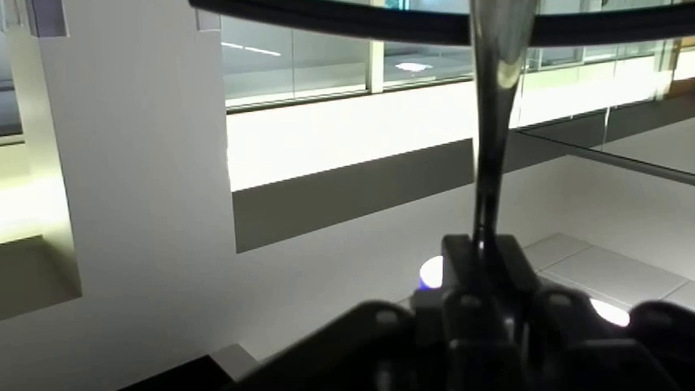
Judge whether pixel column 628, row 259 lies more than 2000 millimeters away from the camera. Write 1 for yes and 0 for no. 1
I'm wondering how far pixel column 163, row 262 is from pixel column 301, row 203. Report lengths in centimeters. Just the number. 83.9
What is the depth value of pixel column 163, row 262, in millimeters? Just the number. 2129
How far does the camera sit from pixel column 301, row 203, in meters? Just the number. 2.821
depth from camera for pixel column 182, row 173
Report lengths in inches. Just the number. 82.4
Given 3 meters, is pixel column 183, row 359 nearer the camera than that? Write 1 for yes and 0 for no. 1
